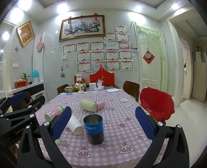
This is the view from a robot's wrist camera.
So how far is the blue tin cup at pixel (94, 129) from the checked tabletop at pixel (116, 109) in metres?

0.32 m

closer to camera: the blue tin cup at pixel (94, 129) or the checked tabletop at pixel (116, 109)?

the blue tin cup

how far away is the point at (126, 27) from the camera in this shot
Use metres.

1.37 m

